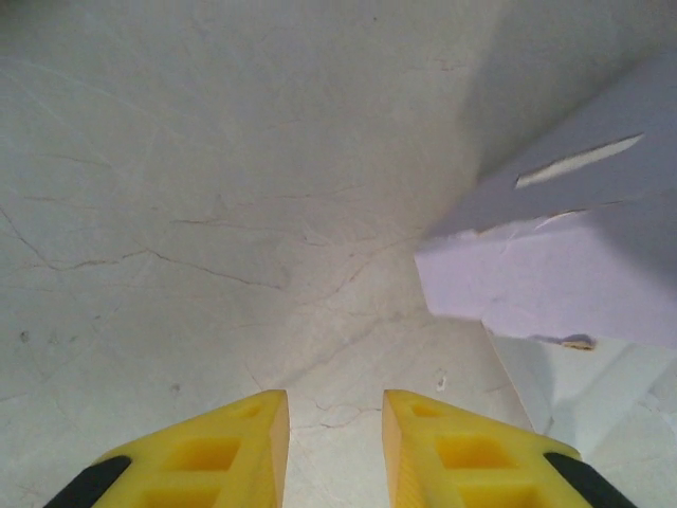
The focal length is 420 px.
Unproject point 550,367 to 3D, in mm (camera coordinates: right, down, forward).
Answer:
(134, 69, 253)

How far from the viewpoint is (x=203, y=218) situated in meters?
0.18

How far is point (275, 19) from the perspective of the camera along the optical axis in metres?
0.18

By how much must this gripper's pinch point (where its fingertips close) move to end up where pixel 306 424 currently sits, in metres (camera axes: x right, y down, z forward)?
(-0.013, 0.047, 0.108)

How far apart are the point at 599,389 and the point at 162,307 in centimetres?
27.2

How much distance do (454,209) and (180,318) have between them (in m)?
0.14

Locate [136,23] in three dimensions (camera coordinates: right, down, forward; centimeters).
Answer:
(-7.9, -9.4, 16.6)

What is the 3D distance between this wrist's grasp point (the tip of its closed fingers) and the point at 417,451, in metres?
0.03

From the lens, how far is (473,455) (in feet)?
0.23

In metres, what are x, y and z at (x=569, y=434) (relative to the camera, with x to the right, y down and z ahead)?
(0.151, 0.114, 0.262)

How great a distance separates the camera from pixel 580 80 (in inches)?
9.79

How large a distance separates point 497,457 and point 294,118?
163mm

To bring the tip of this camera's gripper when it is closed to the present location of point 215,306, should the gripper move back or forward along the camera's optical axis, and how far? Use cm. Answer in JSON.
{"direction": "forward", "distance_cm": 9.0}

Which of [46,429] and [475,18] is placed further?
[475,18]

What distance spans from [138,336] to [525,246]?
0.15 meters

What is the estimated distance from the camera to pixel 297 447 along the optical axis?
7.85 inches

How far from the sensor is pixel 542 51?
23.8cm

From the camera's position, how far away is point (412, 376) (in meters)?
0.22

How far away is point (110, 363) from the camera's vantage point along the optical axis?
0.17 metres

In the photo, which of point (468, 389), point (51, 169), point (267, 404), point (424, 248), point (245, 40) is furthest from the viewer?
point (468, 389)

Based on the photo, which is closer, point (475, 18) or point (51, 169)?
point (51, 169)

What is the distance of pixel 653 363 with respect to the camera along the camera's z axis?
28.5 centimetres

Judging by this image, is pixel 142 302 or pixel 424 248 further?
pixel 424 248

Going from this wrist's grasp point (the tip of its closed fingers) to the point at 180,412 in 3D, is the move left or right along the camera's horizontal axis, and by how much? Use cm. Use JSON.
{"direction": "left", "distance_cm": 6.7}

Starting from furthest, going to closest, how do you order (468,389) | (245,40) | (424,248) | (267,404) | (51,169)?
(468,389) > (424,248) > (245,40) > (51,169) > (267,404)

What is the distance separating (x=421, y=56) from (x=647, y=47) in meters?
0.17

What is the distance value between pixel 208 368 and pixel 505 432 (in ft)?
0.47
